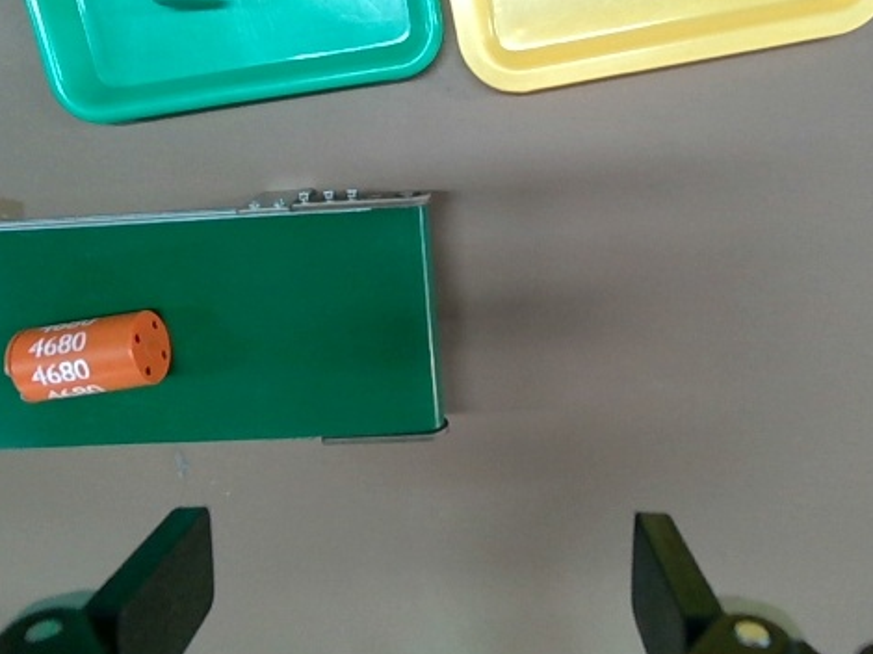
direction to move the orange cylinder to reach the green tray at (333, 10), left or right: right
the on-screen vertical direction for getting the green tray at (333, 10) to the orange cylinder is down
